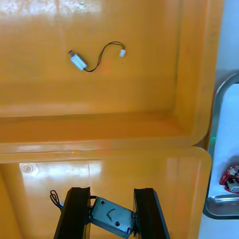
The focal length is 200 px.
Query: Estimate how far the surface at (70, 8) lies from the surface at (150, 62) in the physical scene.
Result: 0.123 meters
Query: Find the distance between the surface at (113, 54) and the surface at (101, 163).
Result: 0.178 meters
Query: I want to know how far the surface at (84, 182) is from the camera.
Result: 0.347 meters
Query: Tell me which of the surface at (150, 62) and the surface at (95, 194) sits nearer to the lens.
Result: the surface at (150, 62)
